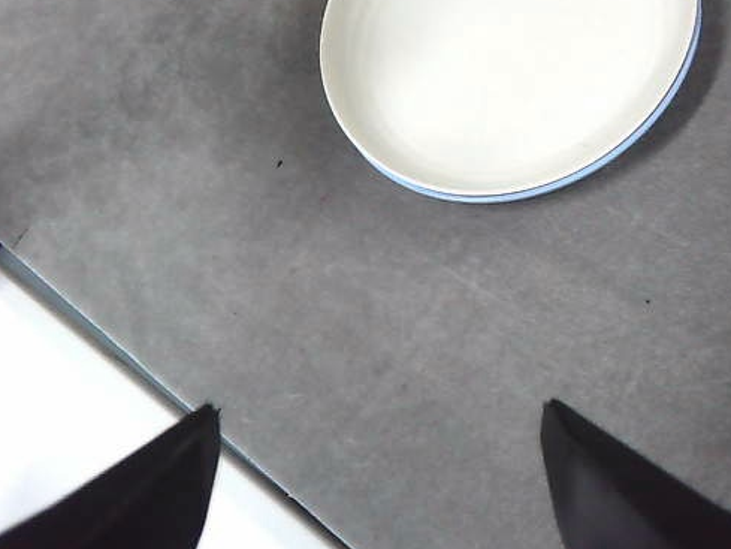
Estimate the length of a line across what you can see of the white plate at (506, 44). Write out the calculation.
Actual span ≈ 19.9 cm
Opposite edges: (320, 53), (692, 53)
Span in the image = 692 - 320 = 372 px
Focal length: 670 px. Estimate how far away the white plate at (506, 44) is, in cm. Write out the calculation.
Depth = focal length · actual span / span in the image = 670 · 19.9 / 372 = 35.8 cm
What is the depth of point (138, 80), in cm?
49.6
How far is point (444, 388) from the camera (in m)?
0.344
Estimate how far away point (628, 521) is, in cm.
8.8
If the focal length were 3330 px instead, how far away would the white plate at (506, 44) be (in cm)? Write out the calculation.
Depth = focal length · actual span / span in the image = 3330 · 19.9 / 372 = 178.1 cm
